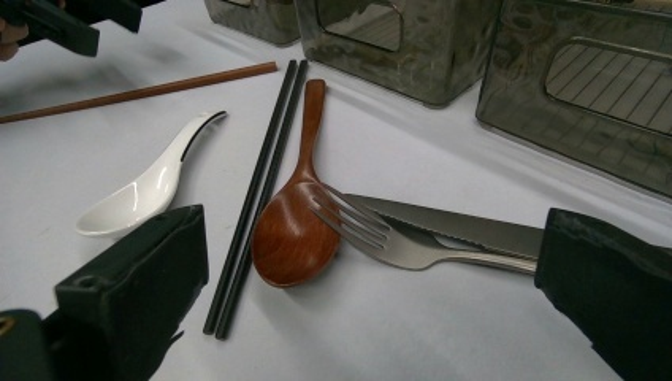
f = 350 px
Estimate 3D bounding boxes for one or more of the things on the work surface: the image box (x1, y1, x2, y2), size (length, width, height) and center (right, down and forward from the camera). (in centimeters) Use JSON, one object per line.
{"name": "brown wooden spoon", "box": [252, 79, 339, 287], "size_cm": [17.1, 3.9, 1.7], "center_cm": [-2.0, -2.1, 20.7]}

